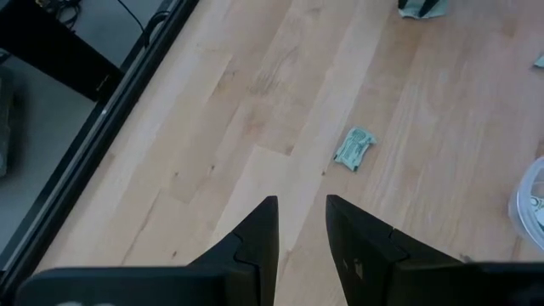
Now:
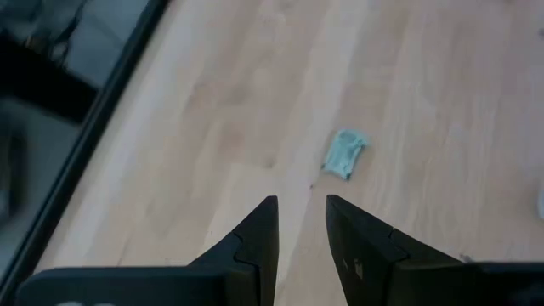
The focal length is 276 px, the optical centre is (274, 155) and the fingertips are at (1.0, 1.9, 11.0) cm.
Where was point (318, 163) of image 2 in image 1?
[331, 154]
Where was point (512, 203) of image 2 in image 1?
[490, 204]
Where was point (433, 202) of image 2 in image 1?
[423, 201]
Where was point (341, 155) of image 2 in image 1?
[351, 150]
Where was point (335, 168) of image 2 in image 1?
[345, 160]
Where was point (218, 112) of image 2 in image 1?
[243, 100]
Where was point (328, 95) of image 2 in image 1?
[345, 96]
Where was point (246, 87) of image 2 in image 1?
[272, 81]
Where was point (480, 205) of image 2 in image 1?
[463, 206]
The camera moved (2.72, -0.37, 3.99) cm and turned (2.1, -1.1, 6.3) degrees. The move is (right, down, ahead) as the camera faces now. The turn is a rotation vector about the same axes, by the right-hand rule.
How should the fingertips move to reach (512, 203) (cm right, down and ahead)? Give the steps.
Match in image 1: (490, 204)
Lens distortion: small, but the shift is too small to rely on once the turn is undone
Depth ≈ 22.1 cm
Right of the camera ≈ 19.4 cm
Down from the camera ≈ 3.9 cm
From the fingertips = (right, down, depth) - fingertips = (19.4, 3.9, 22.1) - (1.0, 1.9, 11.0) = (18.4, 2.0, 11.1) cm
Would the fingertips close on that exact spot? no
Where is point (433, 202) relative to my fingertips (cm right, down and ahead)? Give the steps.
Match in image 1: (423, 201)
Lens distortion: small
Without the rotation = (423, 201) rotated by (-2.1, 1.1, -6.3) degrees = (436, 195)
Disparity in y = 195 - 202 = -7 px, too small to triangulate
Depth ≈ 23.7 cm
Right of the camera ≈ 13.8 cm
Down from the camera ≈ 4.1 cm
From the fingertips = (right, down, depth) - fingertips = (13.8, 4.1, 23.7) - (1.0, 1.9, 11.0) = (12.8, 2.2, 12.7) cm
Would the fingertips close on that exact spot? no
